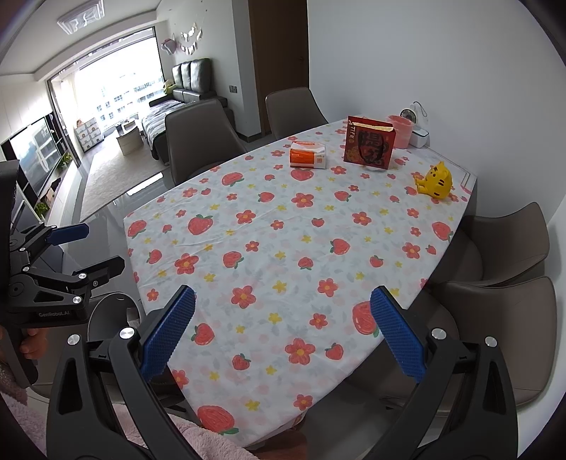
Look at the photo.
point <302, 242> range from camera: 54.0 cm
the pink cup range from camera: 80.2 cm
